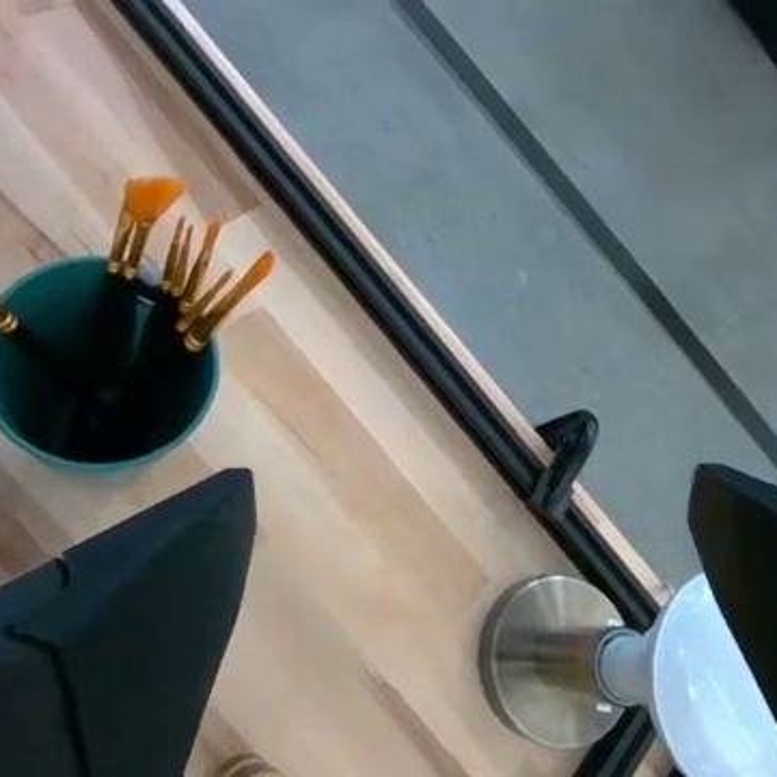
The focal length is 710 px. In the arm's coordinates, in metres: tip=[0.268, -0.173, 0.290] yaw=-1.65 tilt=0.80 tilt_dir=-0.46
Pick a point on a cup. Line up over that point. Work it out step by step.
Cup: pixel (85, 355)
Spot straight below the gripper: (244, 608)
Gap right in the picture: about -0.088 m
Gap up in the picture: about 0.098 m
Picture right, in the arm's axes = (cos(yaw), sin(yaw)) = (cos(-1.65), sin(-1.65)) = (-0.079, -0.997)
Picture up, in the arm's axes = (-sin(yaw), cos(yaw)) = (0.997, -0.079)
Move = gap right * picture right + gap up * picture up = -0.088 * (-0.079, -0.997) + 0.098 * (0.997, -0.079) = (0.105, 0.080) m
Target = tip + move = (0.268, -0.173) + (0.105, 0.080) = (0.373, -0.093) m
Length of the move = sqrt(0.105^2 + 0.080^2) = 0.132 m
Lined up to begin with (within 0.02 m)? 0.132 >= 0.02, so no
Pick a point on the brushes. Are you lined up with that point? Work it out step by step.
Brushes: pixel (180, 257)
Spot straight below the gripper: (244, 608)
Gap right in the picture: about -0.054 m
Gap up in the picture: about 0.122 m
Picture right, in the arm's axes = (cos(yaw), sin(yaw)) = (cos(-1.65), sin(-1.65)) = (-0.079, -0.997)
Picture up, in the arm's axes = (-sin(yaw), cos(yaw)) = (0.997, -0.079)
Move = gap right * picture right + gap up * picture up = -0.054 * (-0.079, -0.997) + 0.122 * (0.997, -0.079) = (0.126, 0.044) m
Target = tip + move = (0.268, -0.173) + (0.126, 0.044) = (0.394, -0.129) m
Length of the move = sqrt(0.126^2 + 0.044^2) = 0.133 m
Lined up (within 0.02 m)? 0.133 >= 0.02, so no
